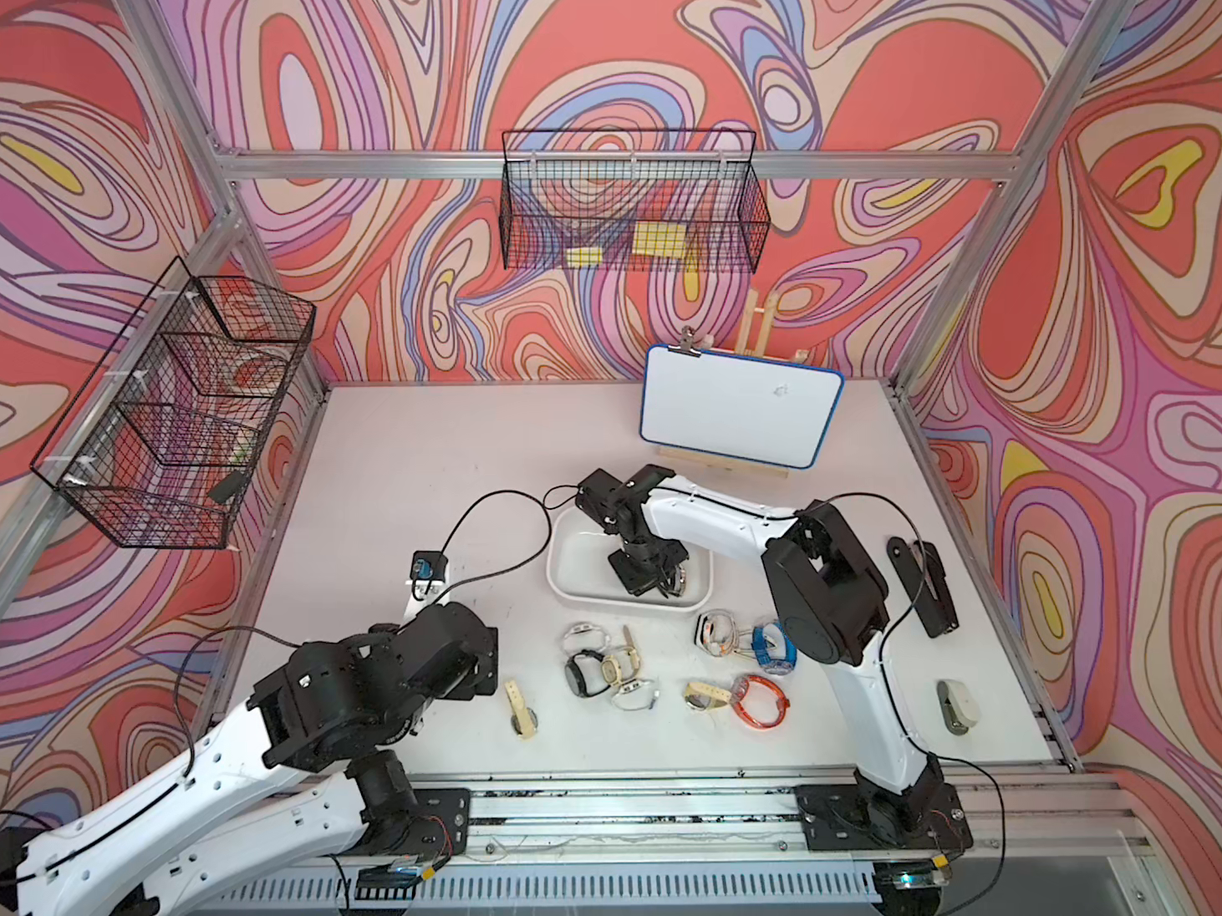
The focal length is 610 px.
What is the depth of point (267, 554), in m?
1.052
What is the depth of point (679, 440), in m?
1.090
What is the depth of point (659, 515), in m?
0.693
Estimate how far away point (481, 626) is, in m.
0.553
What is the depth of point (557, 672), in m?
0.870
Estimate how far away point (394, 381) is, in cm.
127.0
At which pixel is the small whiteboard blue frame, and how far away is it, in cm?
(678, 392), 101.0 cm
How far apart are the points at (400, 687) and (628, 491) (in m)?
0.344
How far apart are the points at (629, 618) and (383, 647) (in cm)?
46.7
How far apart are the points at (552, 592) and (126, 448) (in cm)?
55.7
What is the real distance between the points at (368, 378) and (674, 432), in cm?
64.0
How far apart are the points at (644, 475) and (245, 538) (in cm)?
69.8
